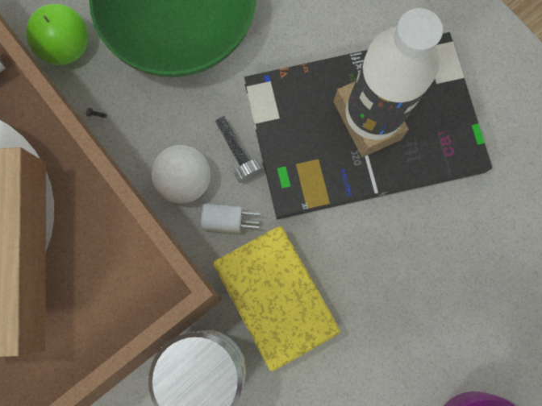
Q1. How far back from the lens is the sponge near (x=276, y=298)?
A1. 55.3 cm

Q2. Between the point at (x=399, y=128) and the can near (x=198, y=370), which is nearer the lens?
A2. the can near (x=198, y=370)

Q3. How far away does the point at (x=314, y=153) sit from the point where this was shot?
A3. 59.6 cm

